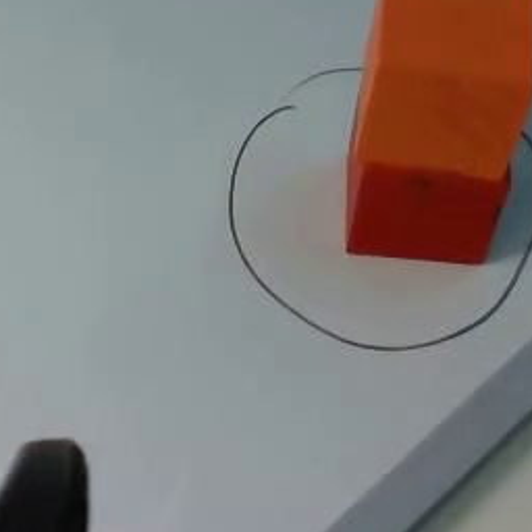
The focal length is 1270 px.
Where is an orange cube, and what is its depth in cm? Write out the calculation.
Location: (451, 59)
Opposite edges: (359, 97), (525, 127)
Apparent size = √((525 - 359)² + (127 - 97)²) = 169 px
Real size ≈ 5.3 cm
Depth = focal length × real size / apparent size = 1270 × 5.3 / 169 = 39.8 cm
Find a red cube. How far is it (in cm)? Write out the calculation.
Location: (424, 210)
Opposite edges: (349, 207), (496, 218)
Apparent size = √((496 - 349)² + (218 - 207)²) = 147 px
Real size ≈ 5.1 cm
Depth = focal length × real size / apparent size = 1270 × 5.1 / 147 = 44.1 cm
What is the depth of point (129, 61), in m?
0.552
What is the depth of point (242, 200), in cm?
49.8
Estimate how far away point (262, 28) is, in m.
0.561
